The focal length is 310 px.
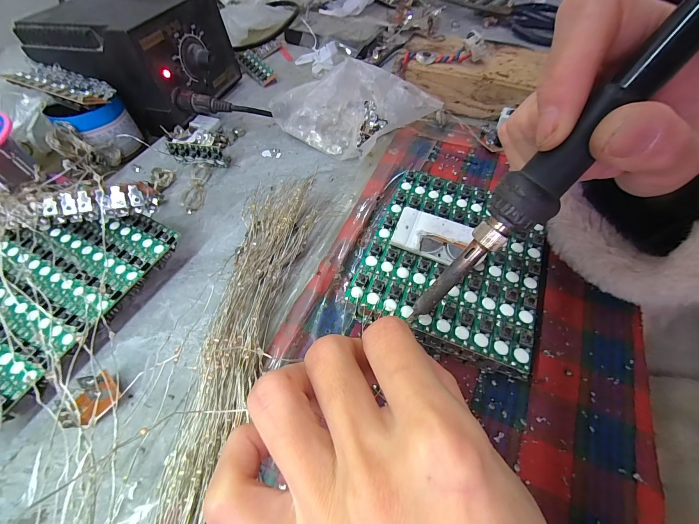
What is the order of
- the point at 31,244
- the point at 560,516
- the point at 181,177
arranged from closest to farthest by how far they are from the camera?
the point at 560,516 → the point at 31,244 → the point at 181,177

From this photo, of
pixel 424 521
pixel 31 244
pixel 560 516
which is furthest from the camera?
pixel 31 244

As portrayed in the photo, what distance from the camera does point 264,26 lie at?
38.4 centimetres

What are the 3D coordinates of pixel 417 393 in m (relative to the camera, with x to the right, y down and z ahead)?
(0.018, 0.035, 0.083)

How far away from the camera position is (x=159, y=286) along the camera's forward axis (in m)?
0.202

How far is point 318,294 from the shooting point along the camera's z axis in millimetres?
193

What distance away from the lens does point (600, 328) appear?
0.610ft

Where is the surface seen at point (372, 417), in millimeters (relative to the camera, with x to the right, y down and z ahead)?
(7, 44, 88)

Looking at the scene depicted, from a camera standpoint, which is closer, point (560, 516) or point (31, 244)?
point (560, 516)

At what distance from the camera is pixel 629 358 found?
0.176 m

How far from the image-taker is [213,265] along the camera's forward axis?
0.213m

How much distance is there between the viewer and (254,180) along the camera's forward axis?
260mm

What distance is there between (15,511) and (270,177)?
237 millimetres

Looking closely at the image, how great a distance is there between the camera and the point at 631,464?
0.485ft

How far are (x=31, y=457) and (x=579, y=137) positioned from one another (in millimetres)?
273

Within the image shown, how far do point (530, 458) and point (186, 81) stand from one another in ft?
1.246

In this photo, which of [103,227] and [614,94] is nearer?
[614,94]

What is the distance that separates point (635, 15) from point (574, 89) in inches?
1.08

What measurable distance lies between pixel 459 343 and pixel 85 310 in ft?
0.674

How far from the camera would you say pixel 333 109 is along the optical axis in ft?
0.997

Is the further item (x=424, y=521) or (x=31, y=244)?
(x=31, y=244)

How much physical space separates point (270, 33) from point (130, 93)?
20.6 centimetres

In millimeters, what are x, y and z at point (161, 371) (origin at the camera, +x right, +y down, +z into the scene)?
(-105, 61, 173)
